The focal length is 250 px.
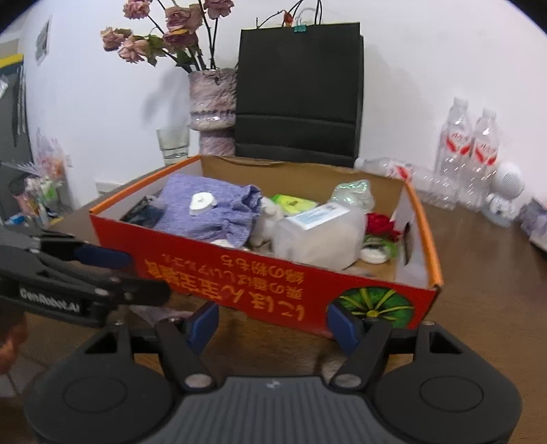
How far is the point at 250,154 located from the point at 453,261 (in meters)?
0.436

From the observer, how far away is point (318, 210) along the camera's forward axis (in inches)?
9.01

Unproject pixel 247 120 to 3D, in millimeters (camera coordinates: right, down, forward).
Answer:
(-58, -265, 485)

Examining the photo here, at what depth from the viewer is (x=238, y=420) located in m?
0.043

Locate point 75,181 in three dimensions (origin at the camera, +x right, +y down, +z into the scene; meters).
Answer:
(-1.268, -0.412, 1.202)

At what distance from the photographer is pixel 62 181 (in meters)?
1.233

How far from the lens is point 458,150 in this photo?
0.382 metres

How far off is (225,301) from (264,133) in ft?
1.299

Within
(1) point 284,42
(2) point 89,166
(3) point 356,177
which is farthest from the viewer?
(2) point 89,166

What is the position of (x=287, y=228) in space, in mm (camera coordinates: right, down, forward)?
(10, -15, 211)

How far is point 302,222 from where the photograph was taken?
20.9 centimetres

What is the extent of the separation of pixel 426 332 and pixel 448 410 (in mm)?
41

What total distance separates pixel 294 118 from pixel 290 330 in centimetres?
40.3

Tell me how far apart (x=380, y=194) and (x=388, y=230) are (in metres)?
0.095

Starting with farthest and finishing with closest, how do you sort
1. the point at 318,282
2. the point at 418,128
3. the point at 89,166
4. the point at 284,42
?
the point at 89,166 > the point at 418,128 > the point at 284,42 > the point at 318,282

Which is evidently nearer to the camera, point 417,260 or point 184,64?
point 417,260

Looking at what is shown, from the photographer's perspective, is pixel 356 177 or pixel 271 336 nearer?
pixel 271 336

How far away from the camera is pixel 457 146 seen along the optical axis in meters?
0.380

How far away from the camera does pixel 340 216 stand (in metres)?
0.220

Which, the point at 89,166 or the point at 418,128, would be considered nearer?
the point at 418,128

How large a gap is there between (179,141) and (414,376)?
0.646 metres

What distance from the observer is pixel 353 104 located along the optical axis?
1.262ft

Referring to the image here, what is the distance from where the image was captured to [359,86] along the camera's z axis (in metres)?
0.368
